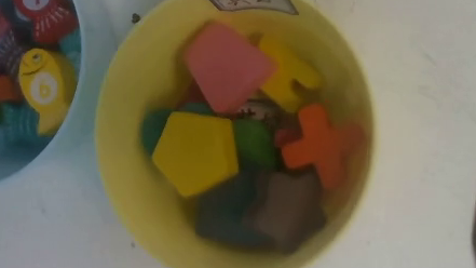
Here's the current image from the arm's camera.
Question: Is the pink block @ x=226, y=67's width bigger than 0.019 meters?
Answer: Yes

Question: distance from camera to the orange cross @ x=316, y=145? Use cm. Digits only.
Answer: 27.0

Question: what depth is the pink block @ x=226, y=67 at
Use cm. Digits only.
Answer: 28.6

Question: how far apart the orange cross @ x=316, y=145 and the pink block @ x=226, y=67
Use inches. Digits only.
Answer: 2.1

